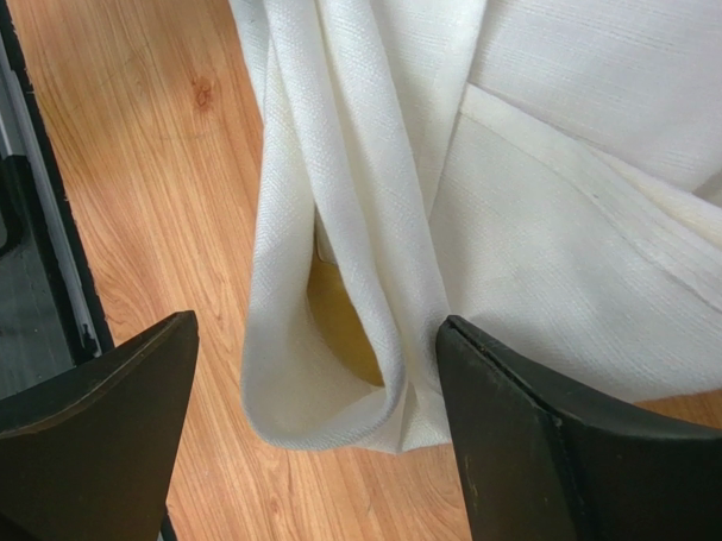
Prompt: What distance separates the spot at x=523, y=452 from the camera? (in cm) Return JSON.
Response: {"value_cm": 9}

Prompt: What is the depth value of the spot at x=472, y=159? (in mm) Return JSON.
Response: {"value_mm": 166}

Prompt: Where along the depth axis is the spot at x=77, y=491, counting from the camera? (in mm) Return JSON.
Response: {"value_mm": 75}

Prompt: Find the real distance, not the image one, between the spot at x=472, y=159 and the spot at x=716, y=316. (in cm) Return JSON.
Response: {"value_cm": 8}

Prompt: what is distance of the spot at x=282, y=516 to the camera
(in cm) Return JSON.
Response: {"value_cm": 22}

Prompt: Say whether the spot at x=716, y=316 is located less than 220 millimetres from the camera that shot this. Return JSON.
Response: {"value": true}

